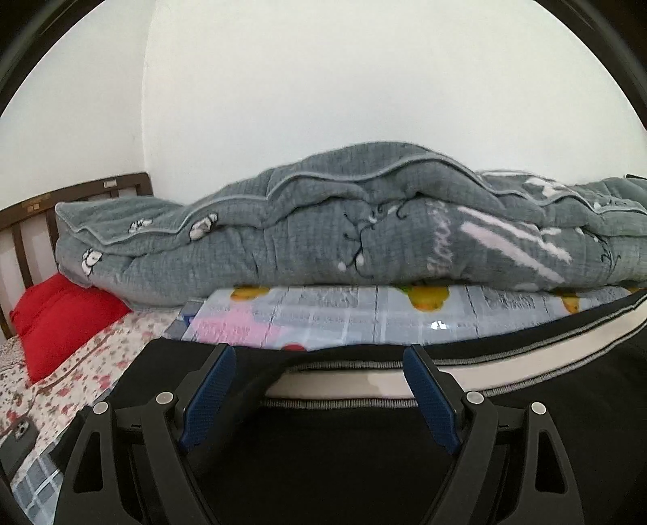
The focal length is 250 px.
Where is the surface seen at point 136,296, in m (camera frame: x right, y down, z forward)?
(-0.341, 0.029, 0.373)

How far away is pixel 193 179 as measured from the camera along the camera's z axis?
2.292 ft

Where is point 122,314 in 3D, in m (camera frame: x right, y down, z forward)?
(-0.396, 0.068, 0.382)

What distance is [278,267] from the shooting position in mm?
383

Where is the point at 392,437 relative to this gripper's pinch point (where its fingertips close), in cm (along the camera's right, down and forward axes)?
(5.2, 7.6, 1.4)

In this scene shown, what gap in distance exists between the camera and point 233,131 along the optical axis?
1.980 ft

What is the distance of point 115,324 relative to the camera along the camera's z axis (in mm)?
350

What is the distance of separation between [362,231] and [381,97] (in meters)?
0.43

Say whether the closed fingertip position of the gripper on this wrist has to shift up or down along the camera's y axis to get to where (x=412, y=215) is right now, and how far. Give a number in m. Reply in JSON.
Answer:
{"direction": "up", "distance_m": 0.118}

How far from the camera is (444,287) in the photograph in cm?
29.6

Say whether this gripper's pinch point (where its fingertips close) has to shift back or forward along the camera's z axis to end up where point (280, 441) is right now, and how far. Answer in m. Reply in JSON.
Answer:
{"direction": "forward", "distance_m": 0.021}

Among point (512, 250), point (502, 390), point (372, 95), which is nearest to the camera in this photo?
point (502, 390)

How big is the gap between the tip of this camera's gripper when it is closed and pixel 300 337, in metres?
0.15

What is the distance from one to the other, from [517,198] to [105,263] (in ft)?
2.34

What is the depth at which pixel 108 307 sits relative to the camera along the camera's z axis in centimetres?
36.5

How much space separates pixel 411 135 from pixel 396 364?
21.57 inches

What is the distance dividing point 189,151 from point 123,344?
2.132 ft

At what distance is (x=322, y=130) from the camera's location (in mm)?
556

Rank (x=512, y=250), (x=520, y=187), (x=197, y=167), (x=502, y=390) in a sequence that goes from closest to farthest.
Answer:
1. (x=502, y=390)
2. (x=512, y=250)
3. (x=520, y=187)
4. (x=197, y=167)

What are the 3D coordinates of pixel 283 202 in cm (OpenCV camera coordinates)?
(-5.6, -12.0, 36.8)

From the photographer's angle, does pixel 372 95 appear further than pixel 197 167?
No

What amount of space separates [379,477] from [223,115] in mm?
845

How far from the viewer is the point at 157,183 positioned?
0.73 m

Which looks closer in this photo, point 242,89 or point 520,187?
point 520,187

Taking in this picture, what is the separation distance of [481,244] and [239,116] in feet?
2.27

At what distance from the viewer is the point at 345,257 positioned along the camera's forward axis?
335 millimetres

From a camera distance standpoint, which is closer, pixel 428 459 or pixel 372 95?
pixel 428 459
